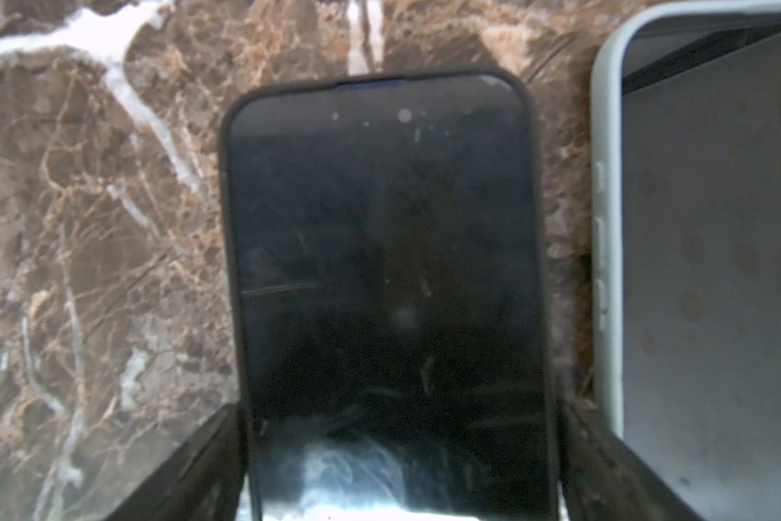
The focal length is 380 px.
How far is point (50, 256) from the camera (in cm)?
9.9
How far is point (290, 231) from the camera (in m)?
0.09
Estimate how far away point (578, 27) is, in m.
0.09
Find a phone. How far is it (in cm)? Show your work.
Position in the image: (381, 183)
Edges: (236, 327), (544, 305)
Size in the image = sqrt((544 - 236)**2 + (327 - 305)**2) = 309 px
Physical size ~ 7.1 cm
Depth = focal length * physical size / size in the image = 380 * 7.1 / 309 = 8.7 cm
